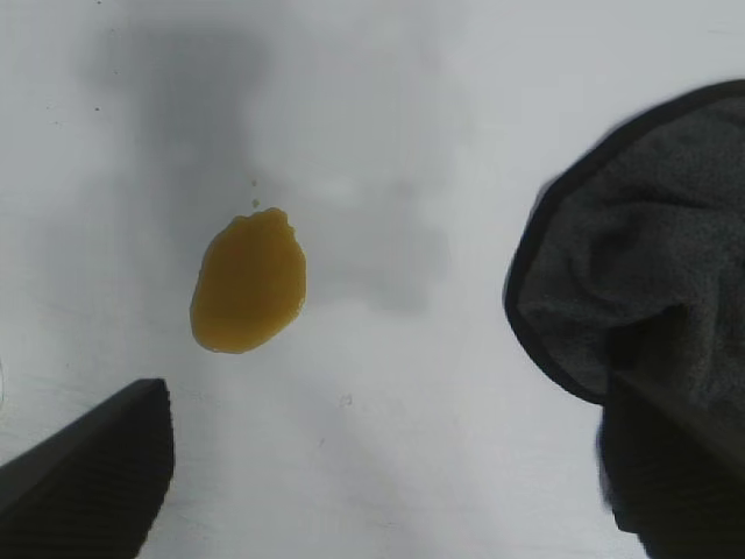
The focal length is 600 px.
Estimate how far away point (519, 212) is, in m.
0.268
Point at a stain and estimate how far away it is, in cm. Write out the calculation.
Location: (249, 294)
Edge pixels: (248, 217), (248, 349)
Size in the image = 349 - 217 = 132 px
Real size ≈ 6.5 cm
Distance = focal length * real size / size in the image = 600 * 6.5 / 132 = 29.5 cm
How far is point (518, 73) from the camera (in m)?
0.267
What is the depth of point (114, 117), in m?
0.313
